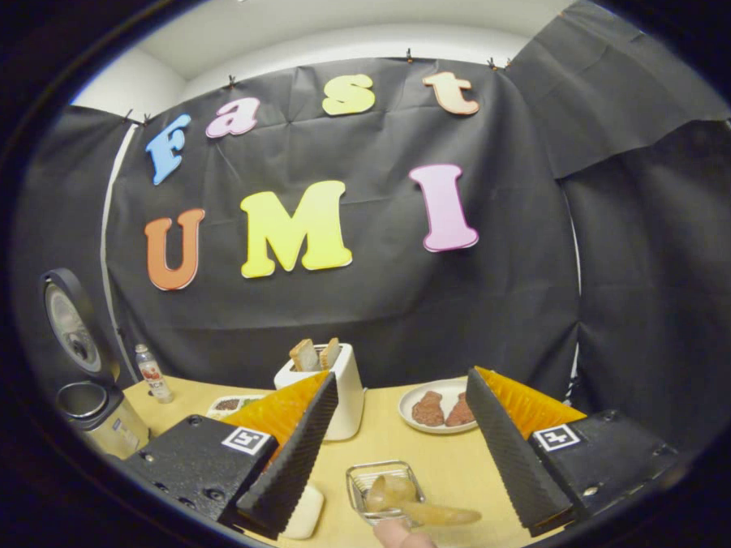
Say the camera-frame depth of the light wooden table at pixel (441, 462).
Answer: 292 mm from the camera.
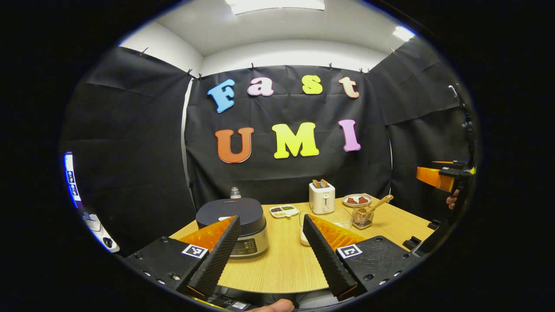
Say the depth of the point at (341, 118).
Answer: 940 mm from the camera.
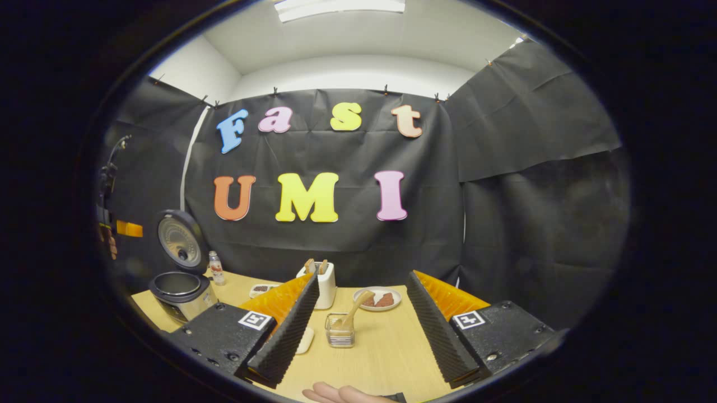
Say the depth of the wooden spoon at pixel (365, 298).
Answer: 457 mm from the camera.
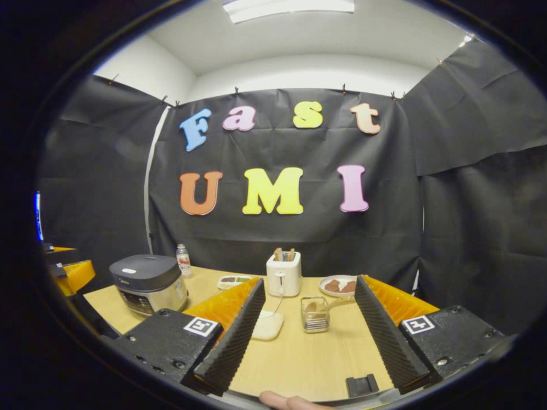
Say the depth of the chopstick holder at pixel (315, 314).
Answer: 420 mm from the camera.
